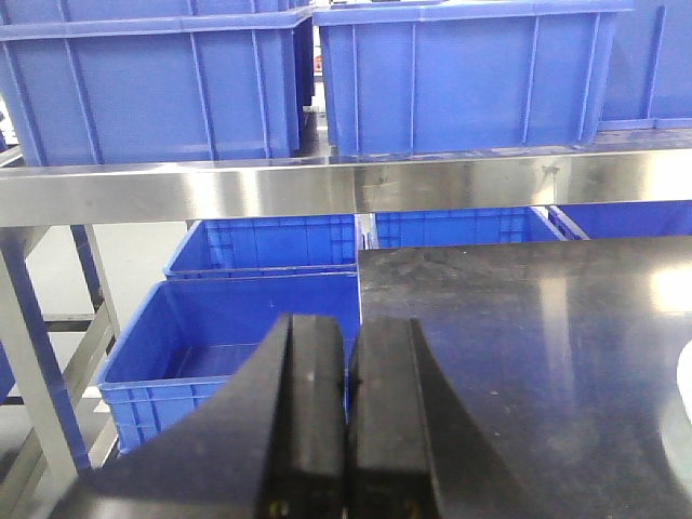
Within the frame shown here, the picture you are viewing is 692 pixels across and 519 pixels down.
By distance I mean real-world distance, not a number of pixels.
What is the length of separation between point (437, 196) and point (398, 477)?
0.538 metres

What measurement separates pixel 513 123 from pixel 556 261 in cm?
18.2

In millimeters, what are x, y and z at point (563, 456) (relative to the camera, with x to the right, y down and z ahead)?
(145, 139, 339)

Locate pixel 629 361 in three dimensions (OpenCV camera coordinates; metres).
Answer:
(0.230, 0.097, 0.417)

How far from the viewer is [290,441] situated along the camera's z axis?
0.082m

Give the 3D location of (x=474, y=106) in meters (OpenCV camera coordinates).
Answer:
(0.169, -0.156, 0.642)

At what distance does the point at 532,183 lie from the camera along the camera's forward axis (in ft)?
1.943

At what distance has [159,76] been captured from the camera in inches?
23.35

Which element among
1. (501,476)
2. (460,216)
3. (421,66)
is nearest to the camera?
(501,476)

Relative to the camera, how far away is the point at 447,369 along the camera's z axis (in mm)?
421

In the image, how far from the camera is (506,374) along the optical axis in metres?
0.411

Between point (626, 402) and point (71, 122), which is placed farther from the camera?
point (71, 122)

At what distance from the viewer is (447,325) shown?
474mm

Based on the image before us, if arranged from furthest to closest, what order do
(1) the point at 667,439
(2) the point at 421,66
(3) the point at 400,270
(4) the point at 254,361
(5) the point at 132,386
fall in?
(5) the point at 132,386 > (2) the point at 421,66 > (3) the point at 400,270 > (1) the point at 667,439 > (4) the point at 254,361

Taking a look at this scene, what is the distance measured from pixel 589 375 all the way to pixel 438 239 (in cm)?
101.8

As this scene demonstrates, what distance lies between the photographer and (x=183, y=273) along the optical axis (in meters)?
1.075

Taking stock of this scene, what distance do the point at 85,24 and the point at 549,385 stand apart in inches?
21.86

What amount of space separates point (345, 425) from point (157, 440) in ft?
0.103

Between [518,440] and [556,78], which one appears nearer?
[518,440]

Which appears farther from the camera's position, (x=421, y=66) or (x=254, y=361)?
(x=421, y=66)

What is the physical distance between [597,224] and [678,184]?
28.07 inches

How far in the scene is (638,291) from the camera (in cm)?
50.9

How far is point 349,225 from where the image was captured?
138.1 cm
